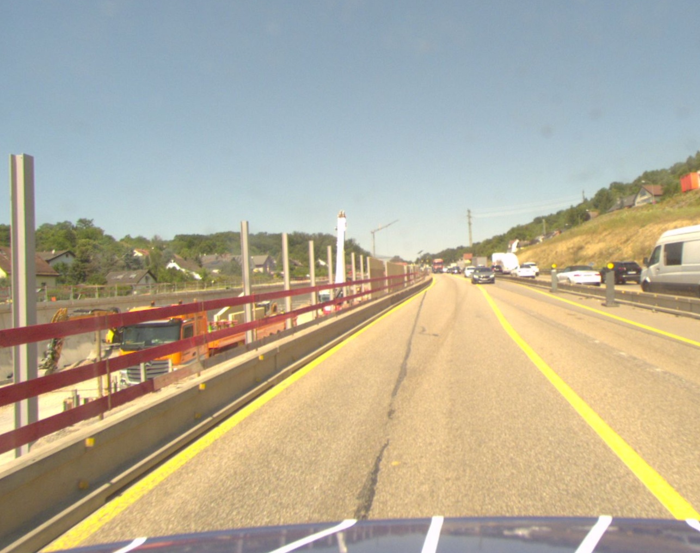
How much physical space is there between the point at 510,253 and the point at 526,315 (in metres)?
63.5

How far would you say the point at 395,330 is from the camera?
1306 cm

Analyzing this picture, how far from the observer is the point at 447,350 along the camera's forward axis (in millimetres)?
9490

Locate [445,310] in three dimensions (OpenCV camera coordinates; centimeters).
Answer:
(365, 124, 1771)

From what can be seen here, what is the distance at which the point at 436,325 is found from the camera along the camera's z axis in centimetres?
1354

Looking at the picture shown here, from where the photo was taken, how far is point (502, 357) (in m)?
8.37

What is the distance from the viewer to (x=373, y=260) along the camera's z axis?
179 ft

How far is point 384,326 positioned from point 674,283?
9.84 metres

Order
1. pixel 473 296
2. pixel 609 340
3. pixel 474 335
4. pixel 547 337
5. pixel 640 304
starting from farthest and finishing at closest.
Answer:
pixel 473 296 > pixel 640 304 > pixel 474 335 > pixel 547 337 > pixel 609 340

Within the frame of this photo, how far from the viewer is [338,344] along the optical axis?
10.6 meters

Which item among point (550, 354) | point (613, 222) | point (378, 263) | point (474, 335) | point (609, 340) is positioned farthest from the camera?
point (613, 222)

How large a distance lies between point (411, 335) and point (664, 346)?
5680 millimetres

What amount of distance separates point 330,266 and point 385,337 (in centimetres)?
2208

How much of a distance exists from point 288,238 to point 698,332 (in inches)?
710

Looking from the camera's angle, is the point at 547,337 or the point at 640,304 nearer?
the point at 547,337

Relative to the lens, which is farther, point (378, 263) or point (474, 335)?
point (378, 263)

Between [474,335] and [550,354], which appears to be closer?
[550,354]

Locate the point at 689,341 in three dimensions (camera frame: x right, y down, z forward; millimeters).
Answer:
(6605, 1273, 8569)

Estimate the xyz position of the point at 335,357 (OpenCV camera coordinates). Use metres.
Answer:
(-0.15, 1.54, 9.69)

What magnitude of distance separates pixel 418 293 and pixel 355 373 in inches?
804

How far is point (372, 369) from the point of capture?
8.26 meters

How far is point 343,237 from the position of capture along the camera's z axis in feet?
229

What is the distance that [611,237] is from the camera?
205ft
